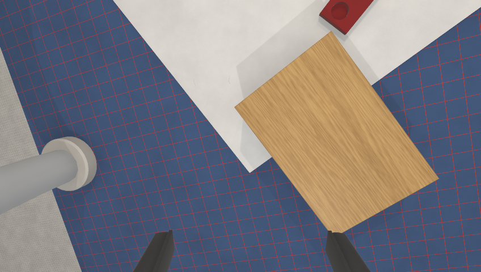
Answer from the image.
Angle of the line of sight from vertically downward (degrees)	14
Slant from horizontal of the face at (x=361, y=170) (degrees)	0
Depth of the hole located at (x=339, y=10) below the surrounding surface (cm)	0.7
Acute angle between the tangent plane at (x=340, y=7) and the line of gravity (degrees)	89
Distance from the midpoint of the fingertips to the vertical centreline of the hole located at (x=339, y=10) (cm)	17.2
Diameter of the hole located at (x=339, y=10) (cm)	2.1
